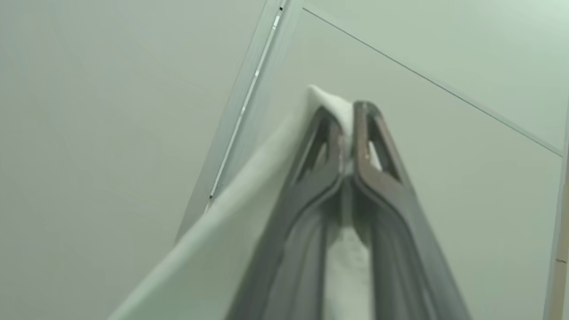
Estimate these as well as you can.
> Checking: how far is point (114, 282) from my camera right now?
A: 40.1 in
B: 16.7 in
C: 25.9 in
C
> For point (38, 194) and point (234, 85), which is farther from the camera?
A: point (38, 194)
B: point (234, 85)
B
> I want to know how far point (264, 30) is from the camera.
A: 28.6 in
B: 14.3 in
A
